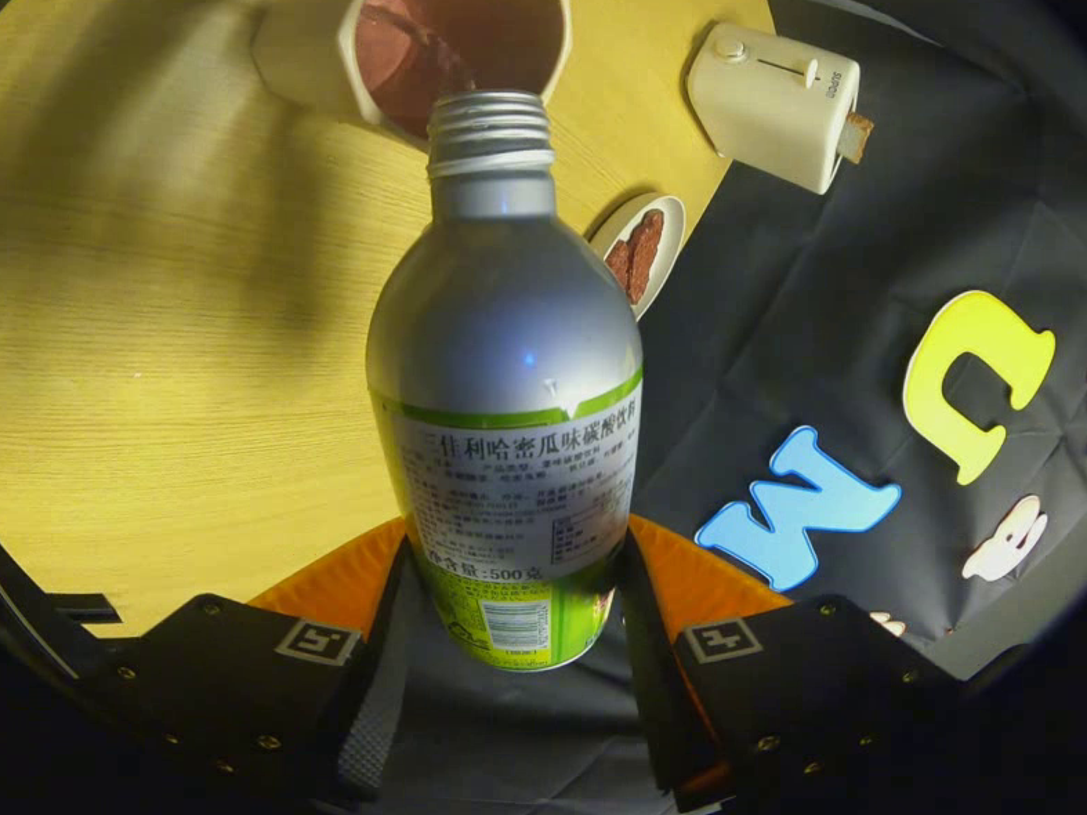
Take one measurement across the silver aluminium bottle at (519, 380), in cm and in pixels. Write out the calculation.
Actual size ≈ 5.6 cm
Edges: (368, 380), (641, 380)
Size in the image = 641 - 368 = 273 px
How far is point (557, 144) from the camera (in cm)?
32.4
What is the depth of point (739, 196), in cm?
64.3
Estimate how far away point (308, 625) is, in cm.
6.8
